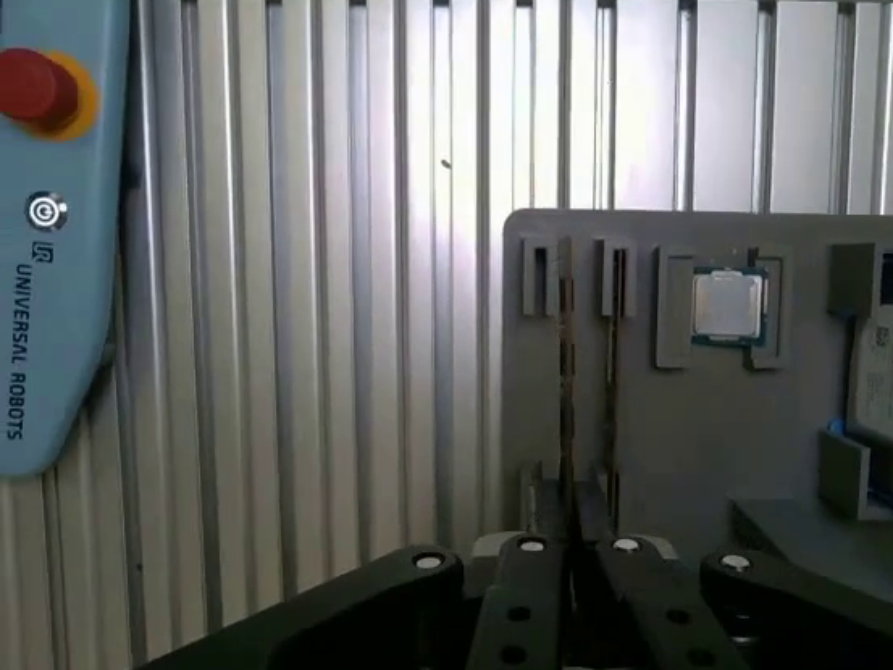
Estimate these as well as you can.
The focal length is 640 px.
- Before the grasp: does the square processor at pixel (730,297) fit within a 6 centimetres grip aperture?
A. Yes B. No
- A
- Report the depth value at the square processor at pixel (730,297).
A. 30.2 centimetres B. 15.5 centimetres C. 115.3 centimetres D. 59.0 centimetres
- A
